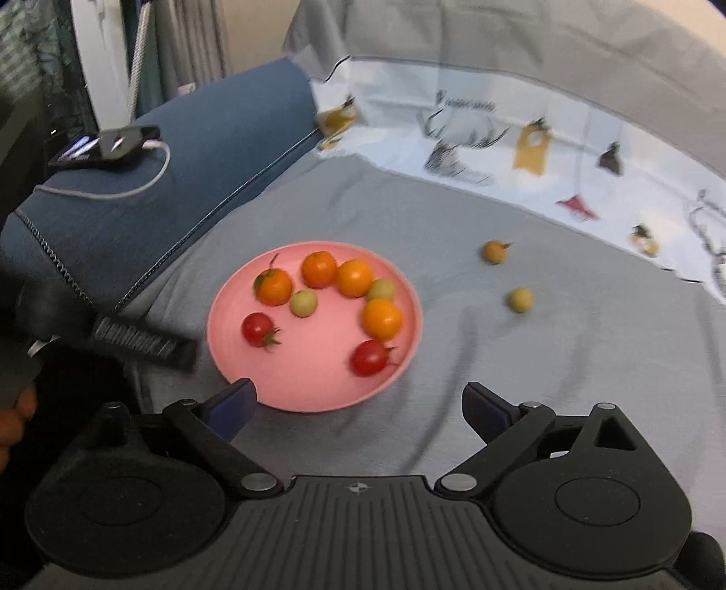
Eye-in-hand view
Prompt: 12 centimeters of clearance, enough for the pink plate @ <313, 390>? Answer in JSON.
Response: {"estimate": false}

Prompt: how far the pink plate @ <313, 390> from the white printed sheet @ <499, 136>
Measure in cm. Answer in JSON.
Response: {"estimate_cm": 54.7}

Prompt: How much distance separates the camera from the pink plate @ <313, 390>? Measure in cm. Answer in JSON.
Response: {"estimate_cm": 28.2}

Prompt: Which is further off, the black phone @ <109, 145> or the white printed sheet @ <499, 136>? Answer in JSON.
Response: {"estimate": "white printed sheet"}

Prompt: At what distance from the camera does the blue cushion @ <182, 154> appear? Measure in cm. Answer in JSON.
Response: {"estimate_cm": 33.1}

